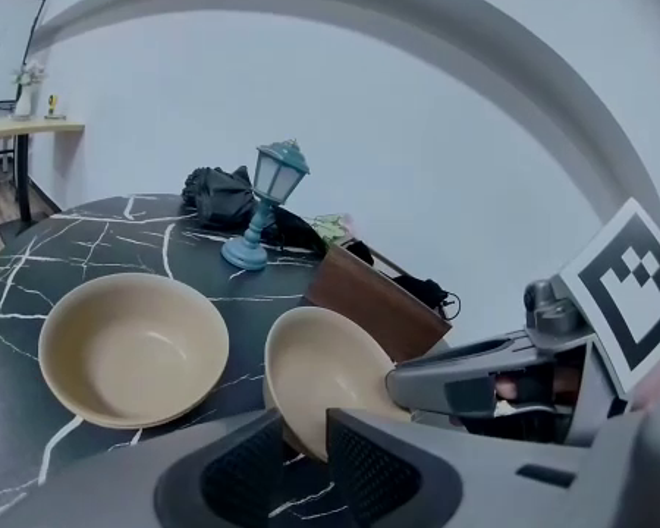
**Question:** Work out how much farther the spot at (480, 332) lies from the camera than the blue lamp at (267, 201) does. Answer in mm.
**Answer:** About 356 mm.

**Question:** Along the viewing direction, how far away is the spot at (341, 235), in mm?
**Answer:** About 500 mm.

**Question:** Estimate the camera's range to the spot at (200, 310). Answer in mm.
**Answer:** About 148 mm.

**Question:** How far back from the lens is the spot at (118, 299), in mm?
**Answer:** About 119 mm.

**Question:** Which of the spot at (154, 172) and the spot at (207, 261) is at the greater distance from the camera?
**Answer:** The spot at (154, 172).

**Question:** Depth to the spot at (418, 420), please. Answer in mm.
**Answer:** About 228 mm.

